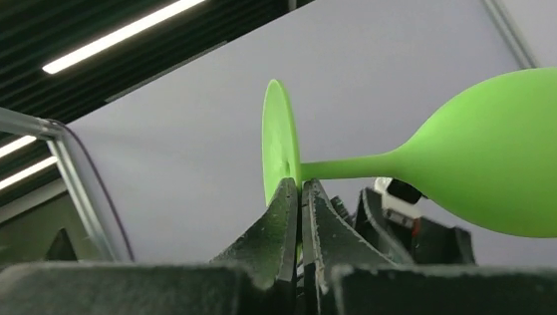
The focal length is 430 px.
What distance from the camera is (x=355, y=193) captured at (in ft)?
3.091

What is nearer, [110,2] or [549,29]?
[549,29]

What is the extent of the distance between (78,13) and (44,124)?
1.769m

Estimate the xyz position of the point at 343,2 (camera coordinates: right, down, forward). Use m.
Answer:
(0.151, -0.360, 0.976)

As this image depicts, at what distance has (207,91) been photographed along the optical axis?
97.8cm

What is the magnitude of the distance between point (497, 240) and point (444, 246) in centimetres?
55.8

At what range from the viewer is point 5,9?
2.138 metres

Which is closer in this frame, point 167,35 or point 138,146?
point 138,146

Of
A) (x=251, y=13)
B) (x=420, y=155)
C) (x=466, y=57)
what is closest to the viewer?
(x=420, y=155)

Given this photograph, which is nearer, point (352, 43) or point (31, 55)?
point (352, 43)

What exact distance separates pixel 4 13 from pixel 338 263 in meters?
2.589

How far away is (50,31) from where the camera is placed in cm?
245.1

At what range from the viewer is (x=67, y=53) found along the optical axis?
2.675m

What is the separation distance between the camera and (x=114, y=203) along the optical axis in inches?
38.27

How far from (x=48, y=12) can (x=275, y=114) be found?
8.326 ft

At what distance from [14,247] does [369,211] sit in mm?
4505

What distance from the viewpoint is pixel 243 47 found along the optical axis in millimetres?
981

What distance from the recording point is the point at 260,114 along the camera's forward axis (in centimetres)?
96.6

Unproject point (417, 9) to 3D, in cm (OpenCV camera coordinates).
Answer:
(32.4, -34.4, 96.5)

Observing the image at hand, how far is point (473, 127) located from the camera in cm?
15.9

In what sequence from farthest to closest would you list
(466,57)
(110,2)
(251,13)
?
1. (251,13)
2. (110,2)
3. (466,57)

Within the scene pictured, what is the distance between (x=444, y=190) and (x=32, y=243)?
4.618 m

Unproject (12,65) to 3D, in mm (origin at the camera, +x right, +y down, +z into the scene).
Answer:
(-1541, -538, 2565)
